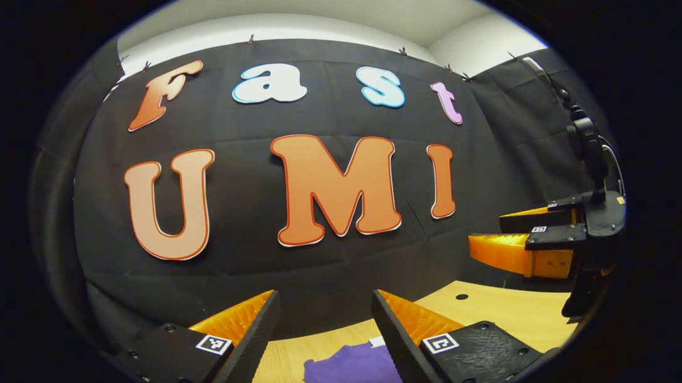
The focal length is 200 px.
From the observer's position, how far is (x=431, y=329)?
2.81 inches

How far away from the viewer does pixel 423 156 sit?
0.661m

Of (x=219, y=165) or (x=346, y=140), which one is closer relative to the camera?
(x=219, y=165)

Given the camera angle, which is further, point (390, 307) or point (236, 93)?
point (236, 93)

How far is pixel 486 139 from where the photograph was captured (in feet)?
2.896

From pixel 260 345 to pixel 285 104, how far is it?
60.8 cm

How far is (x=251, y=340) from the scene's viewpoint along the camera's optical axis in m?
0.064

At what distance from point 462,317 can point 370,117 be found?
810 mm

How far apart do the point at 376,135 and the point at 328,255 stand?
0.429 meters

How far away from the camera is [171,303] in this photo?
0.324 metres

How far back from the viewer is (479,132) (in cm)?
86.2

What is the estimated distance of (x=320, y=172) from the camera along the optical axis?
51.6 cm

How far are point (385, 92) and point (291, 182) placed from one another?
521 millimetres

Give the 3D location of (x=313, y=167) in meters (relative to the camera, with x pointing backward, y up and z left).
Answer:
(-0.512, 0.071, 0.069)

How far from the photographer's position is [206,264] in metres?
0.392

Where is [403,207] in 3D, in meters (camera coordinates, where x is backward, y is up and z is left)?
(-0.603, -0.054, -0.197)

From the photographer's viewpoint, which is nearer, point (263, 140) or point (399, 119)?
point (263, 140)
